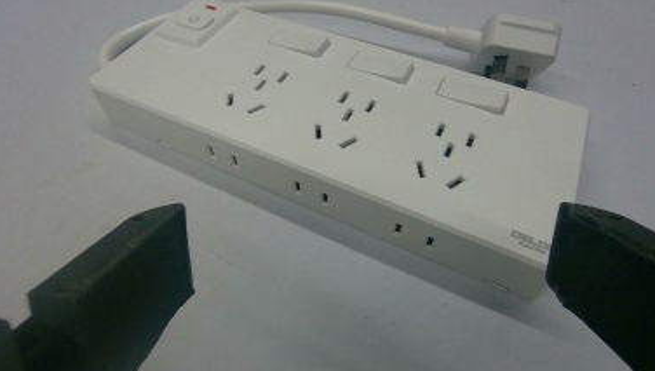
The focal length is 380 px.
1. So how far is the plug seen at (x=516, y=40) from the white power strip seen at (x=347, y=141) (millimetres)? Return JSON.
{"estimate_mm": 100}
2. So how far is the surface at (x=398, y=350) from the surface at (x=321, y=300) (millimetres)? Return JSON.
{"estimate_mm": 32}
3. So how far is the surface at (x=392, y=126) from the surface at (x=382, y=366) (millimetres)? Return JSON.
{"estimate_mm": 92}
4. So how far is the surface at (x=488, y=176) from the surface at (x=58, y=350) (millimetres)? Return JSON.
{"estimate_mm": 135}
